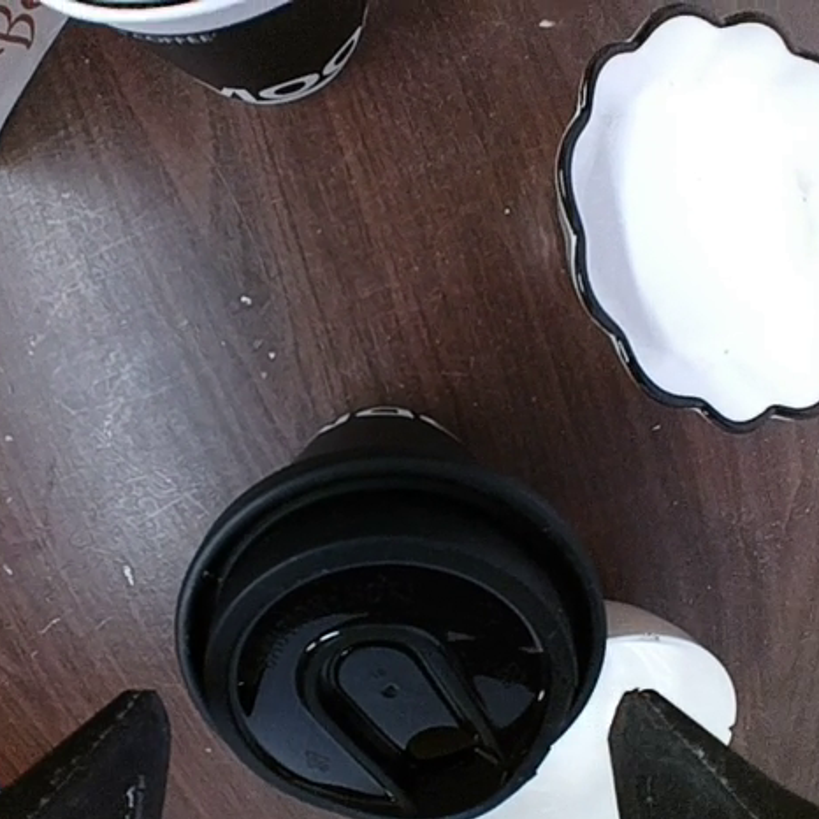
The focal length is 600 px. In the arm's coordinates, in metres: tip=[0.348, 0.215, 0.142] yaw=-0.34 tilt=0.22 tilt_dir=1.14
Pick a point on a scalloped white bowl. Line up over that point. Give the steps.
Scalloped white bowl: at (735, 245)
Where the gripper would land: (387, 698)
Offset right in the image ≈ 0.136 m
Offset up in the image ≈ 0.096 m
Image right, in the arm's axes = (cos(yaw), sin(yaw)) = (cos(-0.34), sin(-0.34)) = (0.943, -0.333)
Image up, in the arm's axes = (-sin(yaw), cos(yaw)) = (0.333, 0.943)
Move = offset right · image right + offset up · image up = 0.136 · (0.943, -0.333) + 0.096 · (0.333, 0.943) = (0.160, 0.045) m
Target = tip + move = (0.348, 0.215) + (0.160, 0.045) = (0.508, 0.260) m
Distance to move = √(0.160² + 0.045²) = 0.166 m
Lined up before the move (within 0.02 m)? 0.166 ≥ 0.02, so no
